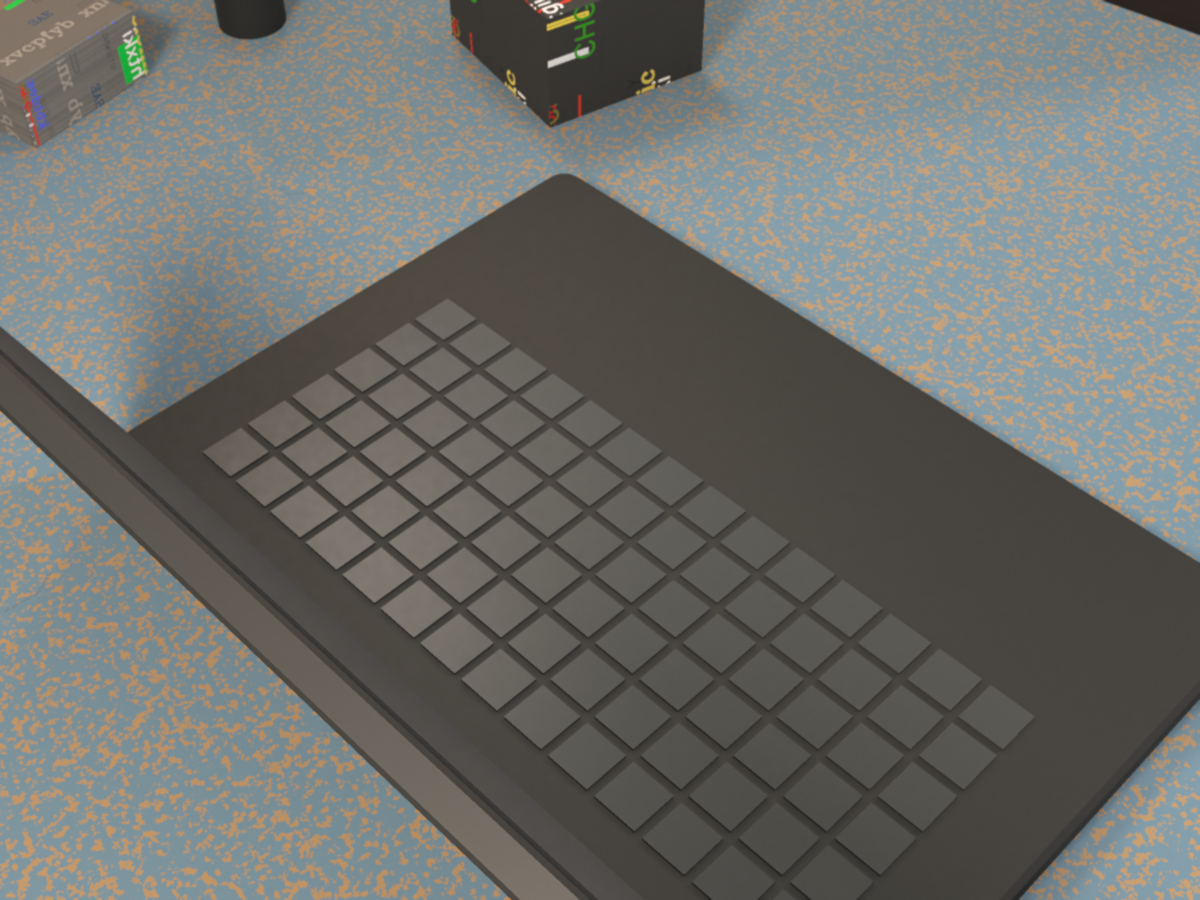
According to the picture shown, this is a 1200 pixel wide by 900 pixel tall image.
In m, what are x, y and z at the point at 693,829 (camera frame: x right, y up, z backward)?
(0.026, -0.106, -0.456)

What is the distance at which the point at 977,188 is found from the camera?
0.675 m

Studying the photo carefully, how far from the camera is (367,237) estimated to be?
2.148 ft

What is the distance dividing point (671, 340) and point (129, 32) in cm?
29.6

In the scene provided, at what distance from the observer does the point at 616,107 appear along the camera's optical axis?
0.715 meters

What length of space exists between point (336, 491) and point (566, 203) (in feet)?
0.563

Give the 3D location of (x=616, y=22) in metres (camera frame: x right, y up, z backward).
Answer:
(0.007, 0.180, -0.687)

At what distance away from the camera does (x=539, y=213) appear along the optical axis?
2.118 ft

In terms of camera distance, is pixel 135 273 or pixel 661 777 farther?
pixel 135 273

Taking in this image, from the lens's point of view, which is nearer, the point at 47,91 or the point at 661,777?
the point at 661,777

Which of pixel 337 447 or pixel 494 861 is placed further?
pixel 337 447

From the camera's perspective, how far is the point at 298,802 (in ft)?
1.566

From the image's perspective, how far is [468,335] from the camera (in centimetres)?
59.6

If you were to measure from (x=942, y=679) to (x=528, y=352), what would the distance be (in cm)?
19.4

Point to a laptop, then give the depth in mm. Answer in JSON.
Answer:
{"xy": [654, 575], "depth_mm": 519}

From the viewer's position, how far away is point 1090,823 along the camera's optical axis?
47.2cm

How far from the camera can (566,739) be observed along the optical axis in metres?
0.478

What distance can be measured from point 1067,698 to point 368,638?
212mm
